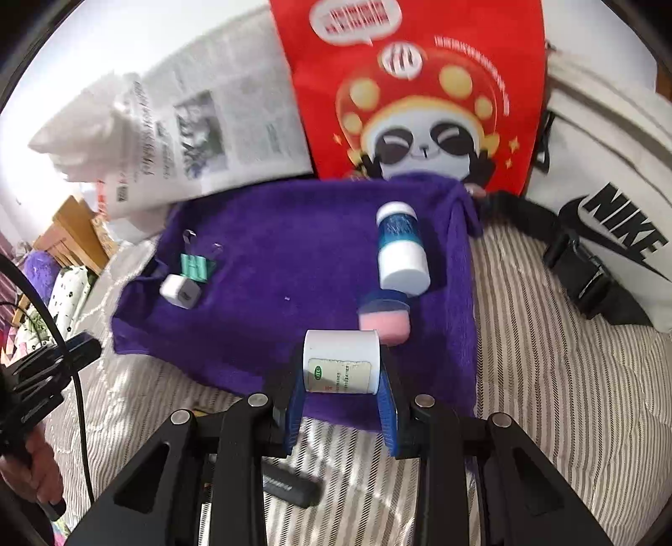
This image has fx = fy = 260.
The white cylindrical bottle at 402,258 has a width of 3 centimeters.
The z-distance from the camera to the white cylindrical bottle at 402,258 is 17 centimeters.
